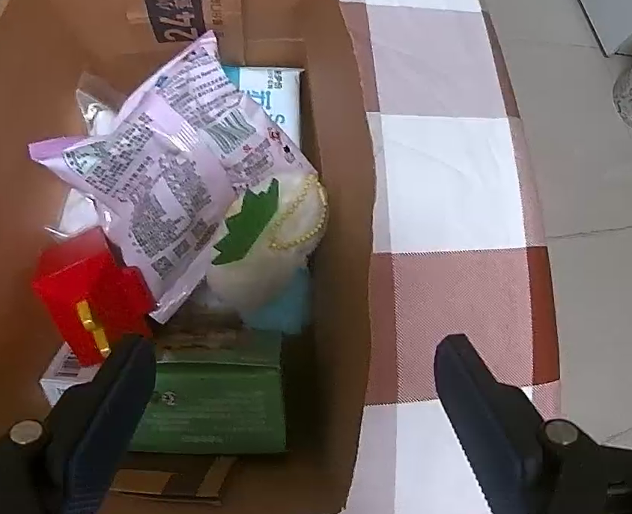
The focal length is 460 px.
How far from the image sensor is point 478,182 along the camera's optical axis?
0.275 meters

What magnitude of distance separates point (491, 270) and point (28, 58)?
28.4cm

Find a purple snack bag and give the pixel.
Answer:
(159, 183)

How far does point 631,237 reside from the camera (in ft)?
3.210

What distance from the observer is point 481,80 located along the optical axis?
0.926 feet

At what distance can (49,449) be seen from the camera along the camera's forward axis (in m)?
0.070

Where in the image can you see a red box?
(84, 294)

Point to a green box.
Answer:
(219,400)

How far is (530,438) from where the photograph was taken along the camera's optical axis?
3.04 inches

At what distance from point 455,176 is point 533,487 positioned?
0.230 metres

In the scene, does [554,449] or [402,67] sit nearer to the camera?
[554,449]

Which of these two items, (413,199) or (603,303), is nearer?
(413,199)

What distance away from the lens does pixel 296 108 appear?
0.761 ft

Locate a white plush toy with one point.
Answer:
(278,235)

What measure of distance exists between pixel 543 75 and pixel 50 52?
1161 mm

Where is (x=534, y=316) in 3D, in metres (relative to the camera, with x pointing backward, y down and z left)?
(-0.265, 0.041, -0.136)

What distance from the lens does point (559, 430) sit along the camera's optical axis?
0.255 ft

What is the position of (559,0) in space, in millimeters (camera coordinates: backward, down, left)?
(-1050, -719, -725)

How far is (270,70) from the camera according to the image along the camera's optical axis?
235 millimetres

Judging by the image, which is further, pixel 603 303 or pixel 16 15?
pixel 603 303

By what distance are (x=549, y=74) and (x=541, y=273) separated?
1.005m
